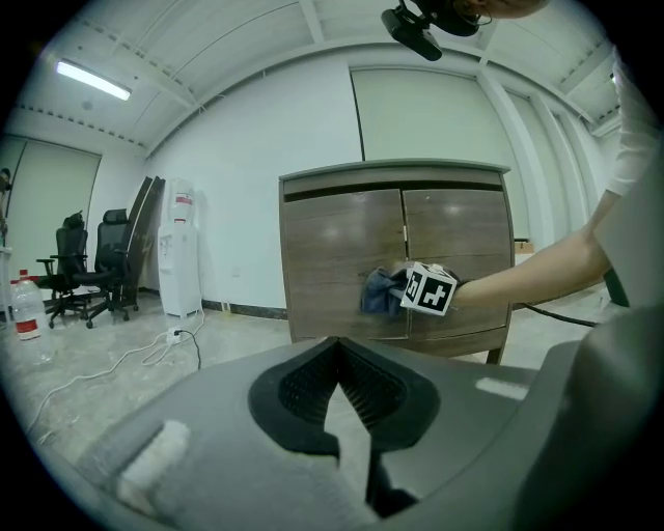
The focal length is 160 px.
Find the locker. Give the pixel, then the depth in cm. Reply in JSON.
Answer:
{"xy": [399, 250], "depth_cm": 41.5}

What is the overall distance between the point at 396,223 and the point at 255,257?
1072 millimetres

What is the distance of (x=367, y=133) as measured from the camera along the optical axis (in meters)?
1.100

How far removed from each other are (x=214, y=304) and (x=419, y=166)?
1.794 metres

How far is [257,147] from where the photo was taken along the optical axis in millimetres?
1112

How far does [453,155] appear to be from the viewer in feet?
3.089

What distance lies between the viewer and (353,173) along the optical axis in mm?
427

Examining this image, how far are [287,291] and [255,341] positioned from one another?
0.572 m

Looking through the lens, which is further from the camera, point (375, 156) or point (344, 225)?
point (375, 156)

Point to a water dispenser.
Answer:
[178, 250]

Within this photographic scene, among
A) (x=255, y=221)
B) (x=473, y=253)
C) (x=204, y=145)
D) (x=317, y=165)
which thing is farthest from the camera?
(x=204, y=145)

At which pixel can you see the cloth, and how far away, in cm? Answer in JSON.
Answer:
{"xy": [381, 291], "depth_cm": 40.2}

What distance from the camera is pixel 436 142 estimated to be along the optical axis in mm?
968

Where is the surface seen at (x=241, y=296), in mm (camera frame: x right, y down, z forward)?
(-770, 303, 1197)

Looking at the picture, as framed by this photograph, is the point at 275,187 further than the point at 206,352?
Yes

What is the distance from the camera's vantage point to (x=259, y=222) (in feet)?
3.694

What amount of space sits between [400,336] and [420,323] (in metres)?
0.072

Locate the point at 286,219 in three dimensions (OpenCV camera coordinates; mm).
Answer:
(-143, -130, 475)

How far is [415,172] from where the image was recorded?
1.273 ft

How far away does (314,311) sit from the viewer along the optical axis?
0.473 m
